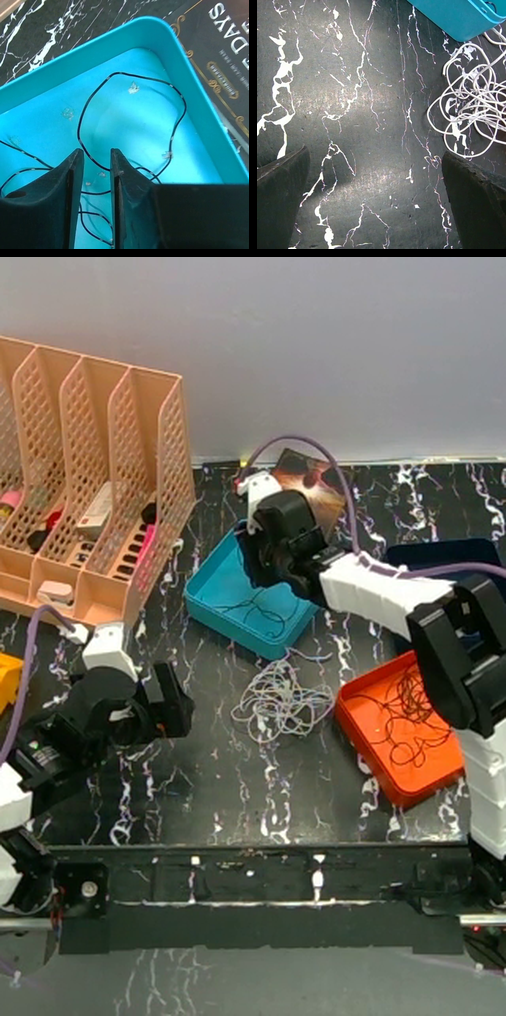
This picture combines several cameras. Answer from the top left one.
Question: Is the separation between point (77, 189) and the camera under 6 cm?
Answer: no

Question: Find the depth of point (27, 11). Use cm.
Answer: 21.0 cm.

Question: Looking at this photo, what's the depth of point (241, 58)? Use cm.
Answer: Close to 20.4 cm.

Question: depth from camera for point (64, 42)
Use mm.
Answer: It's roughly 210 mm from the lens.

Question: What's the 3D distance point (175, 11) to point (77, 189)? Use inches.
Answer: Roughly 6.5 in.

